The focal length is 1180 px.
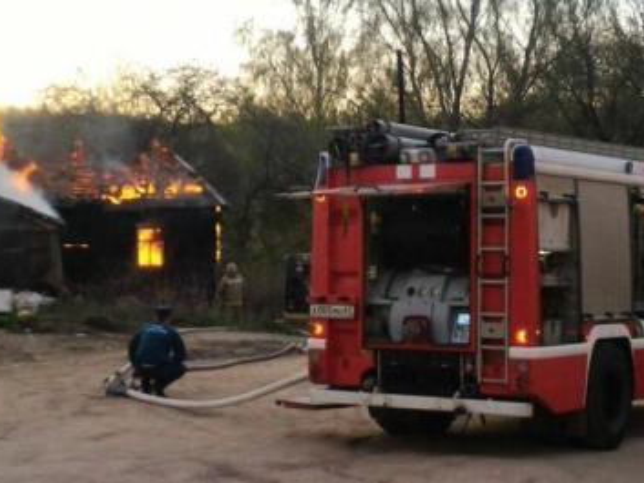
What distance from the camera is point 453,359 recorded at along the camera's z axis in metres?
10.6

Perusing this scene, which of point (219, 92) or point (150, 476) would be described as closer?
point (150, 476)

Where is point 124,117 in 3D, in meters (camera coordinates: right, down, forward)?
(-6.64, -4.19, 39.59)

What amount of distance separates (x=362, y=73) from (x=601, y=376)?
2875 centimetres

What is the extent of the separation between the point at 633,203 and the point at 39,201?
76.7ft

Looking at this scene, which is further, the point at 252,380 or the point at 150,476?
the point at 252,380

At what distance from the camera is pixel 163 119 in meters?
40.6

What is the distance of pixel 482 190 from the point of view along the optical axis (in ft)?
34.6

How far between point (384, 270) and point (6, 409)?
195 inches

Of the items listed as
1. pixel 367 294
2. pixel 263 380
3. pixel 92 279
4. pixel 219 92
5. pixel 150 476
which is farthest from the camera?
pixel 219 92

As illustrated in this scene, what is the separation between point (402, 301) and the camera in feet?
36.3

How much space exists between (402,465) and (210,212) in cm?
2468

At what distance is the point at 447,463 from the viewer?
34.2 feet

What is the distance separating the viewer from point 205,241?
34532 millimetres

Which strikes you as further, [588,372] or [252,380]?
[252,380]

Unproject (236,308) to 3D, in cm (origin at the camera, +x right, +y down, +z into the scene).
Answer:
(-198, 156, 2735)

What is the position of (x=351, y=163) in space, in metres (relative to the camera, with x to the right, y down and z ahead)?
(0.27, -0.74, 11.26)

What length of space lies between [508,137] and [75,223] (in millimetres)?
25860

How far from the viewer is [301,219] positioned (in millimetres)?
39084

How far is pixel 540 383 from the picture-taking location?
10325 mm

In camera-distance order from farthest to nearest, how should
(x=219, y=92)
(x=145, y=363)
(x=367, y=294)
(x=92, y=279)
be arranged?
1. (x=219, y=92)
2. (x=92, y=279)
3. (x=145, y=363)
4. (x=367, y=294)

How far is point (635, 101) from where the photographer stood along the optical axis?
3528cm

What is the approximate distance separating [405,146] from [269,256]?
24.8 meters
